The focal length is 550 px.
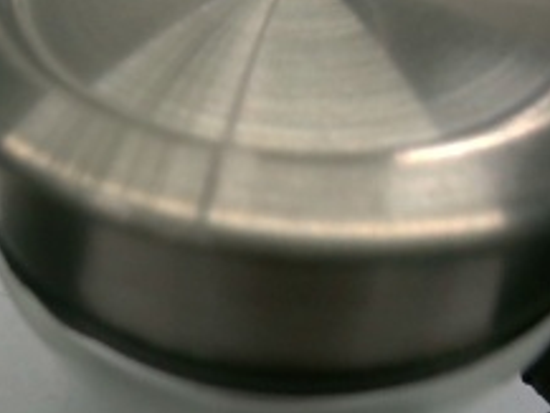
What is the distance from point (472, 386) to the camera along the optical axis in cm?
12.7

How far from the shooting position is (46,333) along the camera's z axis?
131 millimetres

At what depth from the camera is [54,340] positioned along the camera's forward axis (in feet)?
0.42

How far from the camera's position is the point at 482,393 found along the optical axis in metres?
0.13

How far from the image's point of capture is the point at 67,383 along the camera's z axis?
0.13m

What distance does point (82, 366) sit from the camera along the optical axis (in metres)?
0.12
